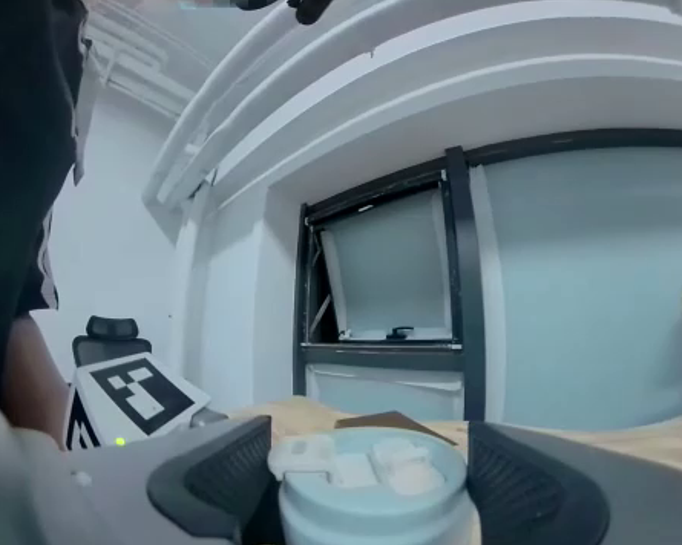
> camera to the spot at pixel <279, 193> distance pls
Around 1.36 m.
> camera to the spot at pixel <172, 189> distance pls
Around 1.59 m.
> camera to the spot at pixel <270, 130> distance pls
Around 1.22 m.
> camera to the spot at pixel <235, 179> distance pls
Around 1.55 m.
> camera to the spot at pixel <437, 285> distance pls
Around 1.11 m.
